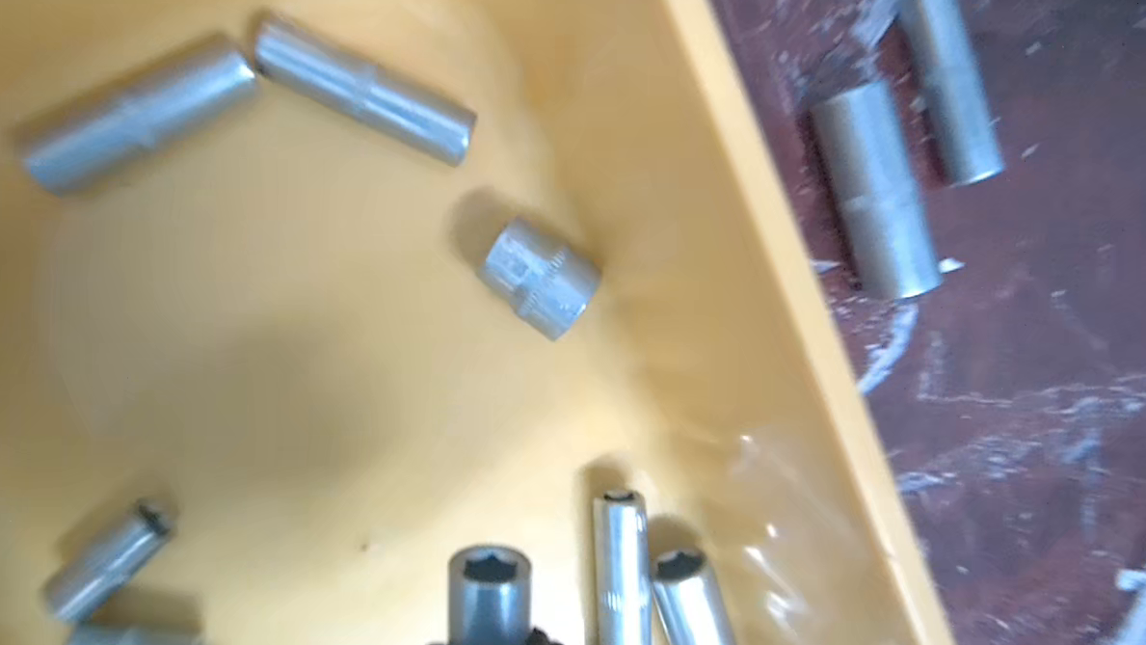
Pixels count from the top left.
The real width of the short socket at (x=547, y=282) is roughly 0.02 meters.
